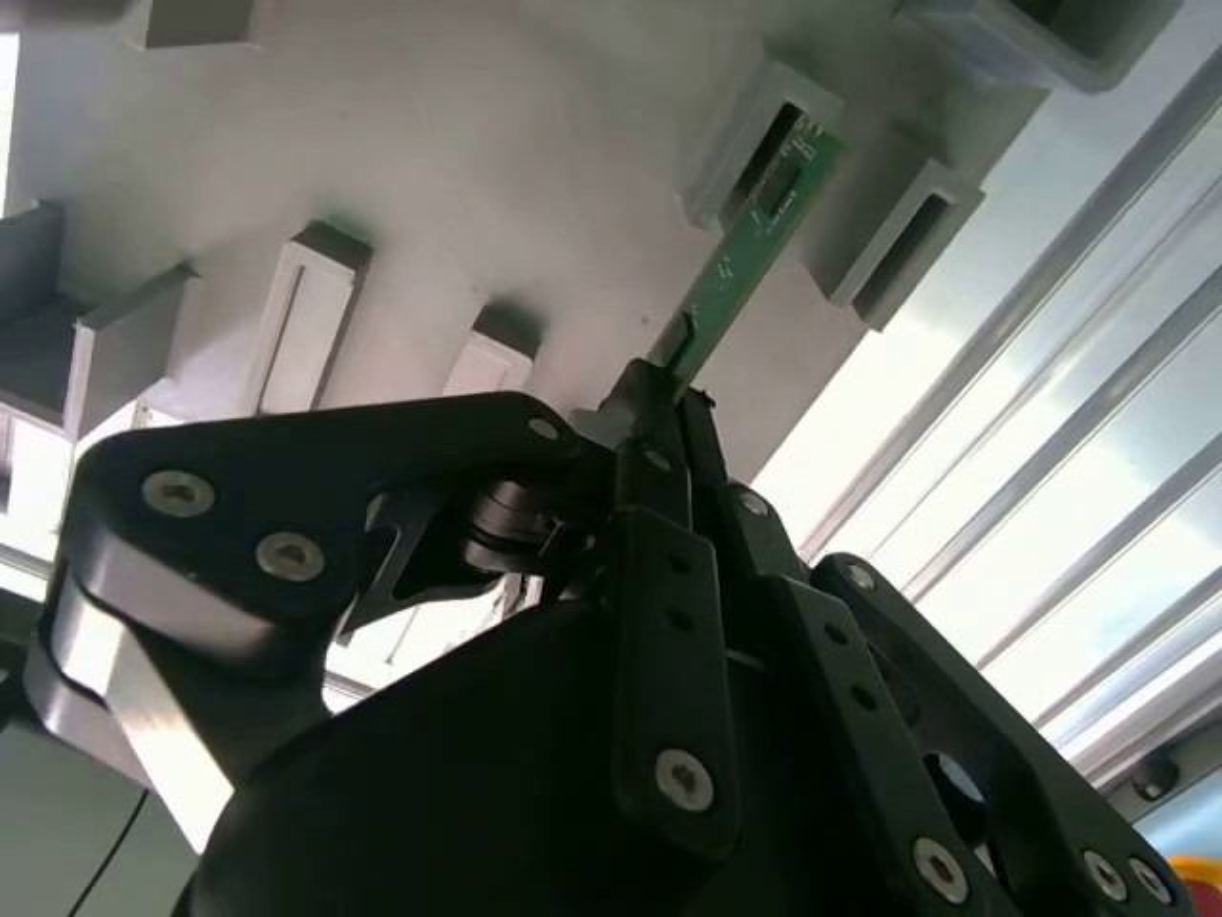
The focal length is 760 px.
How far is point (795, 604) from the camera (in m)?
0.099
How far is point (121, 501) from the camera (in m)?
0.070
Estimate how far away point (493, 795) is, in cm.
6.4
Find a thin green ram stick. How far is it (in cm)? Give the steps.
Location: (758, 230)
Edge pixels: (672, 373), (824, 128)
Span in the image = √((824 - 672)² + (373 - 128)²) = 288 px
Physical span ≈ 5.6 cm
Depth = focal length · physical span / span in the image = 760 · 5.6 / 288 = 14.8 cm
